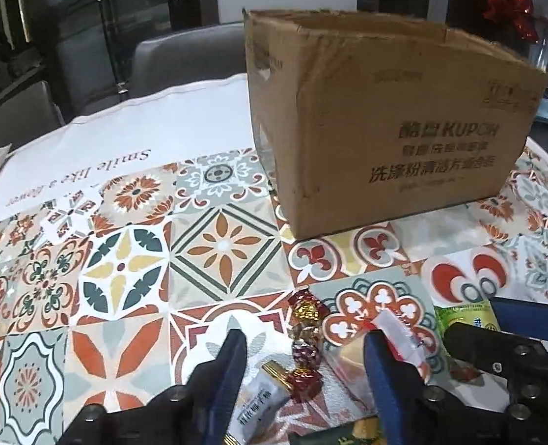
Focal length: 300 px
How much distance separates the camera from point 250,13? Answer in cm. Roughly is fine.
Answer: About 21 cm from the camera.
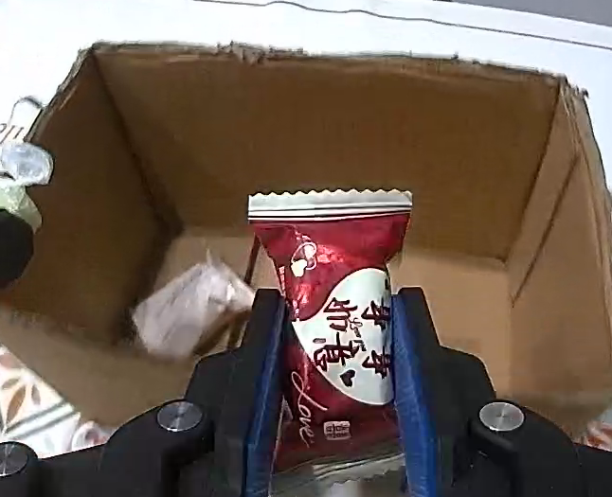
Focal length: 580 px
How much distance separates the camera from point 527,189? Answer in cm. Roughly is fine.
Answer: About 29 cm from the camera.
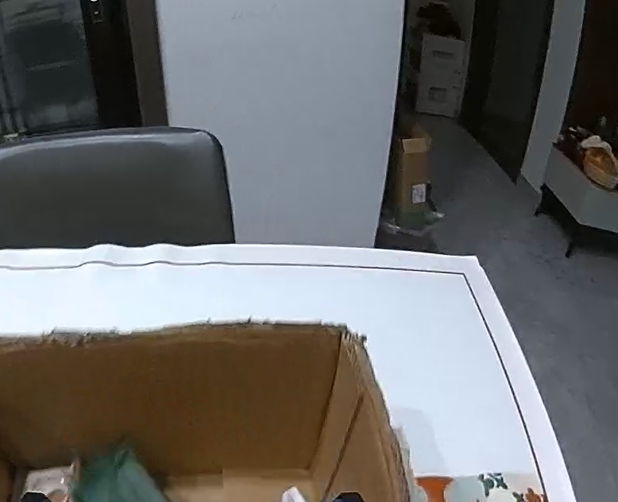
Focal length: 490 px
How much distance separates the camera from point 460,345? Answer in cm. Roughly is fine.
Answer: About 48 cm from the camera.
